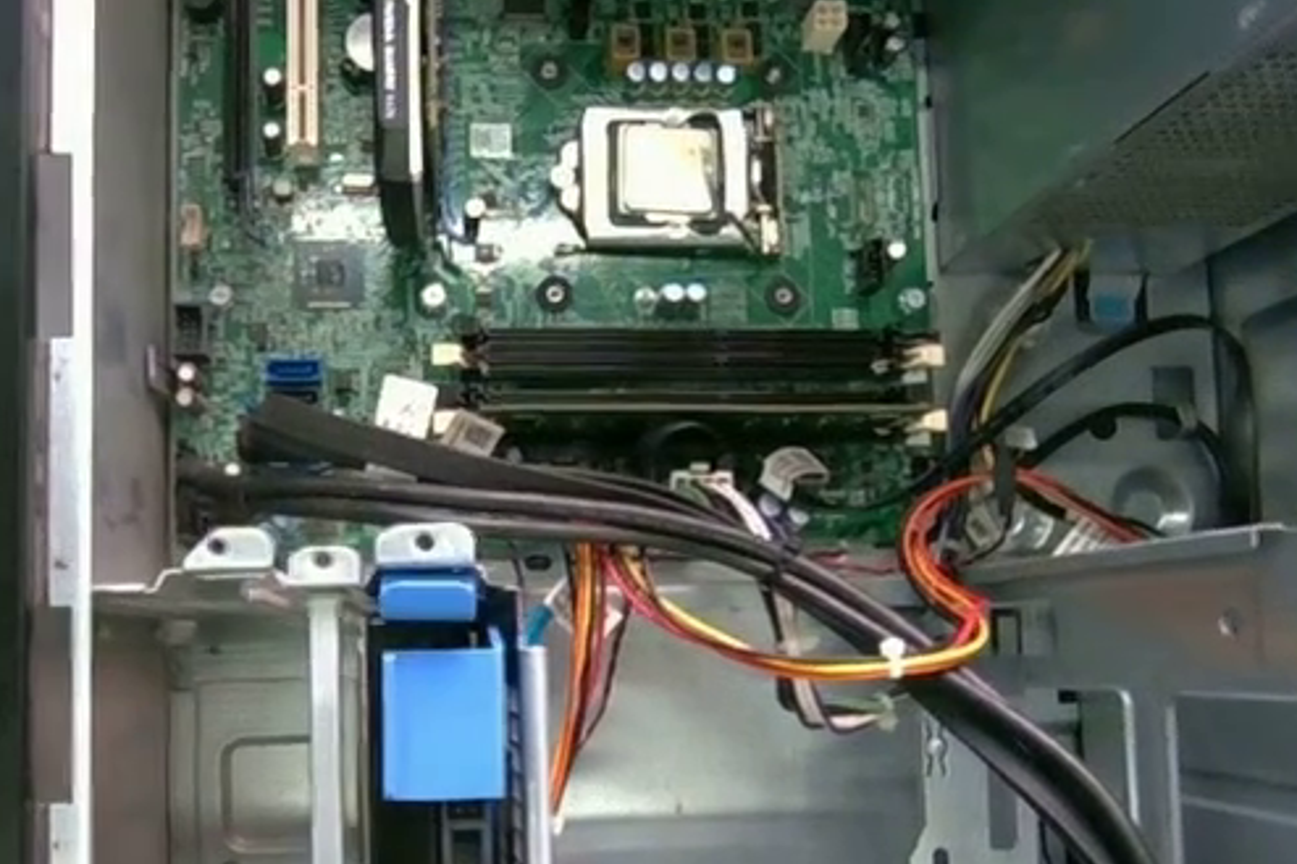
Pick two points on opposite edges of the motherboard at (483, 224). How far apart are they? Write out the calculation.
Actual size ≈ 24.5 cm
Edges: (174, 224), (928, 224)
Size in the image = 928 − 174 = 754 px
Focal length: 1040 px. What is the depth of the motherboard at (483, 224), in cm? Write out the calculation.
Depth = focal length × actual size / size in the image = 1040 × 24.5 / 754 = 33.8 cm
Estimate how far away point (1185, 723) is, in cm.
28.9
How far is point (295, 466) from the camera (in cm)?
27.6
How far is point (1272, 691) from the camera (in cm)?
20.5
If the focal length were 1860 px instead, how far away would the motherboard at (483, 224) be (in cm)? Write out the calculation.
Depth = focal length × actual size / size in the image = 1860 × 24.5 / 754 = 60.4 cm
